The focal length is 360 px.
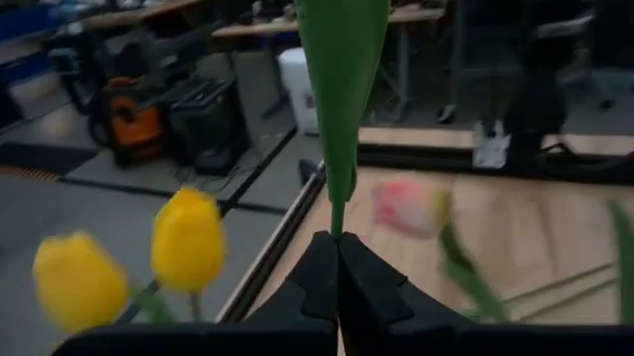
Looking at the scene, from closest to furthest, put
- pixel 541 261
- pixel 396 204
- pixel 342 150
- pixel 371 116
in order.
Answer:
pixel 342 150 < pixel 396 204 < pixel 541 261 < pixel 371 116

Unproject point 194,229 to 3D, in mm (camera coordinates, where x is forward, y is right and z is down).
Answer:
(175, -60, 25)

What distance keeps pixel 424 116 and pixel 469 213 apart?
2.349 meters

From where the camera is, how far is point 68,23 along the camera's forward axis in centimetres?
322.8

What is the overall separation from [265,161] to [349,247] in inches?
101.41

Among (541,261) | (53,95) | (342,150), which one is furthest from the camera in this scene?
(53,95)

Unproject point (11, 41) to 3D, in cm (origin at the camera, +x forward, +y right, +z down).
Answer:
(414.5, -356.5, -159.0)

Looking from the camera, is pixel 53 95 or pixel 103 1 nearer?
pixel 103 1

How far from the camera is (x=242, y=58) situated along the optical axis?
5035 millimetres

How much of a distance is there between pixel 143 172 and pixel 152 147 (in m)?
0.215

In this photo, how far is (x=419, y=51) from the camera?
344.3cm

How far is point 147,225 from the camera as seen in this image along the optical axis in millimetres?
2172

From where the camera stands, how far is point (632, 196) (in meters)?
0.601

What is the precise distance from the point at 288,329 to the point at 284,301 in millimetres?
31

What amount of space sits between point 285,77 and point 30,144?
2810mm

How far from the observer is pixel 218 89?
2.483 meters

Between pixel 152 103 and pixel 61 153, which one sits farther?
pixel 61 153

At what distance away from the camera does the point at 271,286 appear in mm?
543

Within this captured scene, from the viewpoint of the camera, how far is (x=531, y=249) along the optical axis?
53.5 centimetres

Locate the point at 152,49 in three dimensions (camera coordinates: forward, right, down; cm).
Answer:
(330.7, -151.4, -117.9)

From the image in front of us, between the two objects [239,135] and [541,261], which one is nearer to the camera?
[541,261]

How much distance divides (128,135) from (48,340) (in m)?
1.605

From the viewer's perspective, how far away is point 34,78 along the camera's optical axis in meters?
4.377
